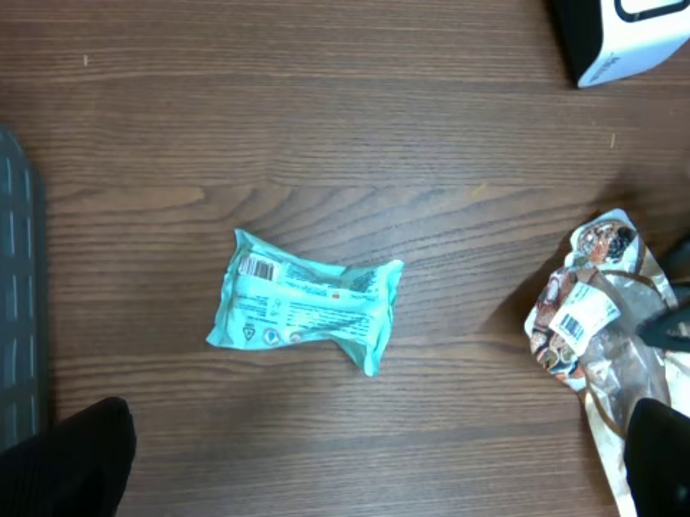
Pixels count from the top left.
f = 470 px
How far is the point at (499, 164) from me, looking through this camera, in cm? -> 38.3cm
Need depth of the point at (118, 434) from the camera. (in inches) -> 3.6in
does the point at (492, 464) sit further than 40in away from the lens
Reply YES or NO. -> NO
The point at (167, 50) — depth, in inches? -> 14.3in
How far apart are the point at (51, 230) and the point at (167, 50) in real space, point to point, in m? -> 0.159m
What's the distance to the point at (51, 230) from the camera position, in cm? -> 34.6cm
